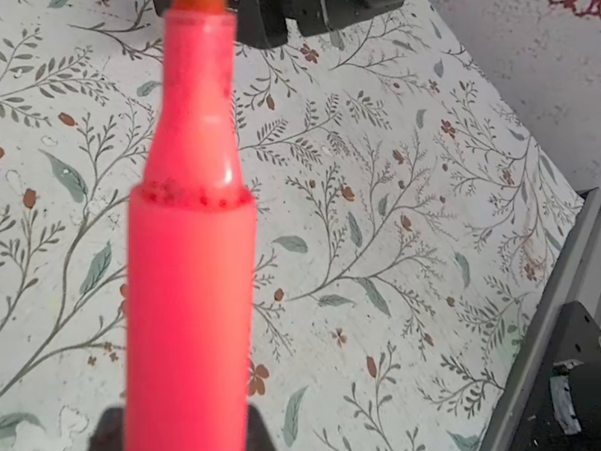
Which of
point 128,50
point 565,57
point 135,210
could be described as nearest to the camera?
point 135,210

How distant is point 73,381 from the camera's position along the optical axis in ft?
0.77

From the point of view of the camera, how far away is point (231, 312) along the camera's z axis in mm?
69

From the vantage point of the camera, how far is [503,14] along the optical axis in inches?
25.92

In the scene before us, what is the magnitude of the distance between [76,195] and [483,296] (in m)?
0.32

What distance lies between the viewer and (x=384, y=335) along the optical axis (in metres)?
0.38

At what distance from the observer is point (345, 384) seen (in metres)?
0.34

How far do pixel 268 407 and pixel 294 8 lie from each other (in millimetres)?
184

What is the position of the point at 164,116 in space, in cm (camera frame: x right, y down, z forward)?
(-1.6, -1.2, 6.3)

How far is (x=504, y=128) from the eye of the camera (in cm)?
61.4

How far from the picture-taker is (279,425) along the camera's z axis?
0.983ft

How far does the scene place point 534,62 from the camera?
0.67 m

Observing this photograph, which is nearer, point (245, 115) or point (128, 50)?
point (128, 50)

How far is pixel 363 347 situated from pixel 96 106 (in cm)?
20.6

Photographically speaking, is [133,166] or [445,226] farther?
[445,226]

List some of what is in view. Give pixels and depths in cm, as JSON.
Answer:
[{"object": "held pen", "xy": [189, 231], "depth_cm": 6.3}]

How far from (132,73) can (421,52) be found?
349mm

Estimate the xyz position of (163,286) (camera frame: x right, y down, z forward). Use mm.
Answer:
(-16, 6, 65)
